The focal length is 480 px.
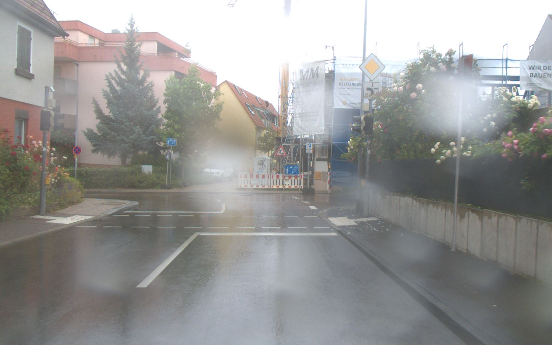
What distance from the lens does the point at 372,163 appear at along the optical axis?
1553cm

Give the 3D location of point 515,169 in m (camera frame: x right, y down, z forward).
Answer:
(3.40, -0.04, 6.73)

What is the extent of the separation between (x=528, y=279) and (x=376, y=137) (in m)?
9.45

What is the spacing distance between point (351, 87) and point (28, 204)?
20.5 m

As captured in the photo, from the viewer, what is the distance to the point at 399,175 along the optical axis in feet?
41.0

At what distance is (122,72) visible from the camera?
117 ft

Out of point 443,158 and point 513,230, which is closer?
point 513,230

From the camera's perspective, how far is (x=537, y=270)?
19.7ft

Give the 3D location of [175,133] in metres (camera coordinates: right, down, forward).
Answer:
(-7.32, -2.66, 34.88)

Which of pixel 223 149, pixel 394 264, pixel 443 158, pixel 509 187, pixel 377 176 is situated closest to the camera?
pixel 509 187

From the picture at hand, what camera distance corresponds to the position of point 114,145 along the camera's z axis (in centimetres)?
3453

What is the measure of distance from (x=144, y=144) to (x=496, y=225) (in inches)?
1196

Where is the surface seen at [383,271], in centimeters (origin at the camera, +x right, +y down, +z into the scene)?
(163, 143, 728)

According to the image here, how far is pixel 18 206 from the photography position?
13.3 metres

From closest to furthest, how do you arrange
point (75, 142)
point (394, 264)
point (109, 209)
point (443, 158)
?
point (394, 264) → point (443, 158) → point (109, 209) → point (75, 142)

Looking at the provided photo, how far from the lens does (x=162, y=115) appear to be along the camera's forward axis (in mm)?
36690

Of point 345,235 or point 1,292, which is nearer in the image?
point 345,235

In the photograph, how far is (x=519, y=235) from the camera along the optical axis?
6437 mm

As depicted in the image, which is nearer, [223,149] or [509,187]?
[509,187]

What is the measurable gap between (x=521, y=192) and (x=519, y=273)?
1042mm

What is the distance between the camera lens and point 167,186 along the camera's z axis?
32.7 m

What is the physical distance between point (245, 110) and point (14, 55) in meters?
41.8

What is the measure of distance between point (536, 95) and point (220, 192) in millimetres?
21785
